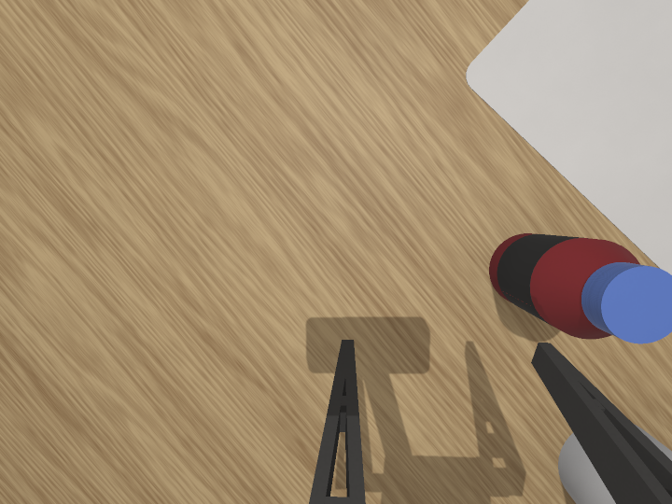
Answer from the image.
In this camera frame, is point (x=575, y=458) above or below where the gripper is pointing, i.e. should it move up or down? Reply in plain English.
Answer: Move the hand down.
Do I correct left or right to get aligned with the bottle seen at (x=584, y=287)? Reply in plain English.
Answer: It's right for the bottle seen at (x=584, y=287).
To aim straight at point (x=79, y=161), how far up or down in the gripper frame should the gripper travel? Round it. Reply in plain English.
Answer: That's 3 cm up, gripper frame.
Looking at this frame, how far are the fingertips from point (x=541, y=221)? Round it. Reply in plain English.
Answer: My estimate: 15 cm.
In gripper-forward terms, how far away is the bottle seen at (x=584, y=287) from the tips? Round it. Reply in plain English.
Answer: Approximately 3 cm.
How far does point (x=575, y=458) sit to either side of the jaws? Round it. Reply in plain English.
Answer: Estimate: 11 cm to the right.
